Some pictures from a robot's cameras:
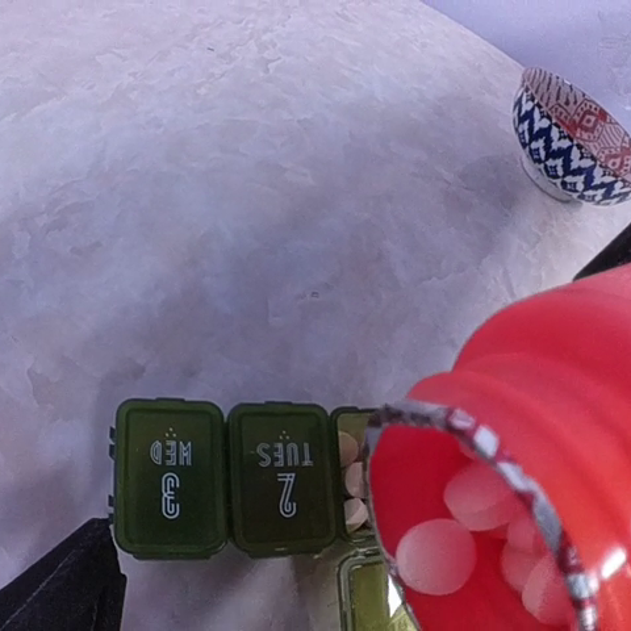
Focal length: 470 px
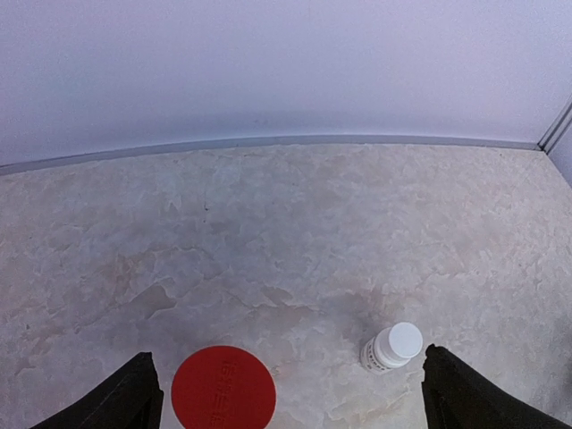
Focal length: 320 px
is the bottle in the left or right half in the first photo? Right.
